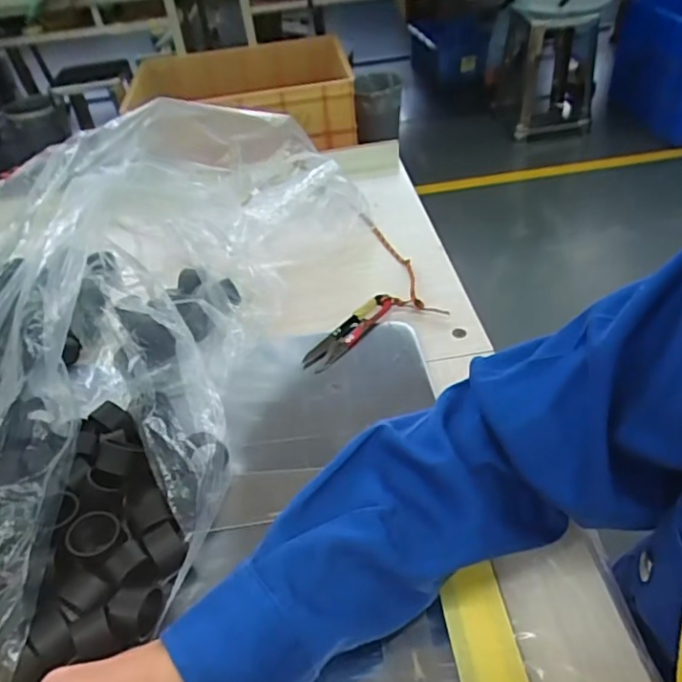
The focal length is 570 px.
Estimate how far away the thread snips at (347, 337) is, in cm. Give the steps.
Endpoints: (305, 369), (389, 296)
Real size ≈ 9.7 cm
Size in the image = sqrt((389 - 305)^2 + (369 - 296)^2) = 111 px
Depth = focal length * real size / size in the image = 570 * 9.7 / 111 = 49.8 cm
